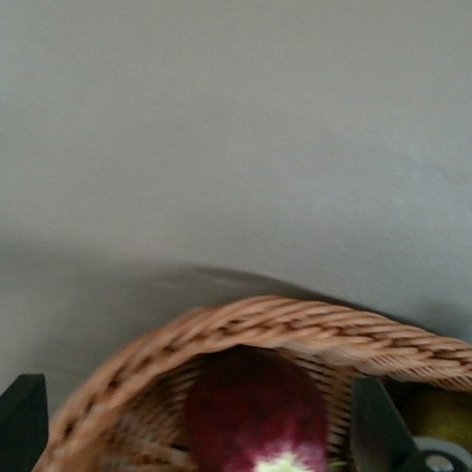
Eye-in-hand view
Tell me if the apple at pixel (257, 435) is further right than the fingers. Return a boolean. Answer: true
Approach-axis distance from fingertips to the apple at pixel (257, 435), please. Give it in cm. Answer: 5.9 centimeters forward.
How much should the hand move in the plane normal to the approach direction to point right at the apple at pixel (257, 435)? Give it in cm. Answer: 2.2 centimeters right and 4.2 centimeters down.
